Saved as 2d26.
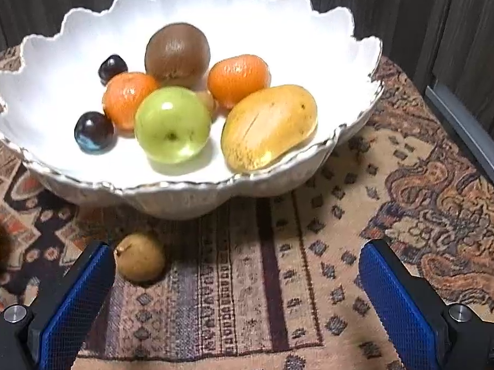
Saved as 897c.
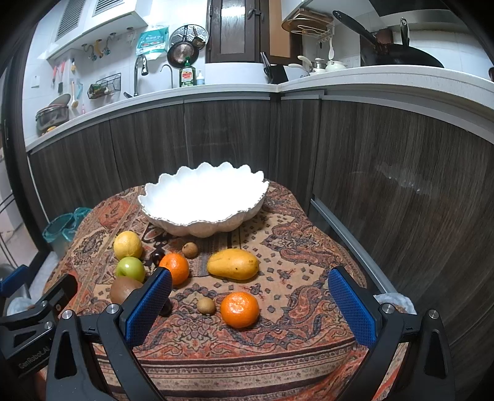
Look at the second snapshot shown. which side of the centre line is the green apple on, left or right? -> left
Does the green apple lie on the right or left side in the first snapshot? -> left
